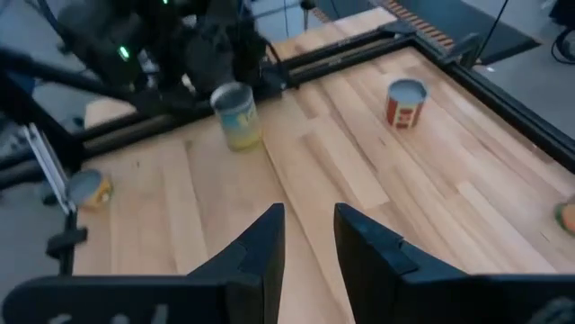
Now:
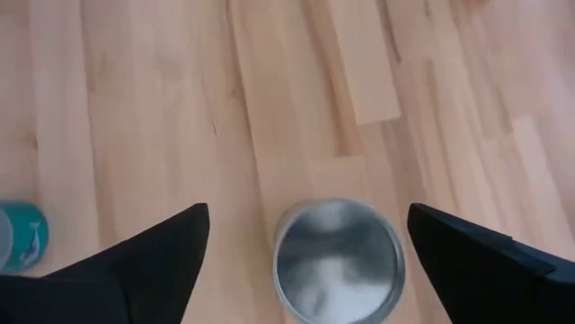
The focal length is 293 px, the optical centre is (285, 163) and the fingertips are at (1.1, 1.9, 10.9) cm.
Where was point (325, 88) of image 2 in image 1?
[339, 195]
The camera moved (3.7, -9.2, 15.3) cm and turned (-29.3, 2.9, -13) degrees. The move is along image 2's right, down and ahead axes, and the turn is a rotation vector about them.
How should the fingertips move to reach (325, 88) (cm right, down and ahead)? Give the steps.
Match in image 1: (339, 195)
Lens distortion: small
Corrected for the turn = (339, 195) rotated by (29.3, -2.9, 13) degrees = (336, 51)
Shift in y = 51 − 88 = -37 px
Pixels from centre = 51 − 163 = -112 px
Depth = (focal length × move down − pixels from centre × move ahead) / shift = (293 × (-9.2) − (-112) × 15.3) / (-37) = (-2695.6 − (-1713.6)) / (-37) = -982 / (-37) = 26.5 cm
Right of the camera = (x − centre x) × depth / focal length = (325 − 285) × 26.5 / 293 = 3.6 cm
Down from the camera = (y − centre y) × depth / focal length = (88 − 163) × 26.5 / 293 = -6.8 cm
From the fingertips = (right, down, depth) − fingertips = (3.6, -6.8, 26.5) − (1.1, 1.9, 10.9) = (2.5, -8.7, 15.6) cm
Between the fingers? no
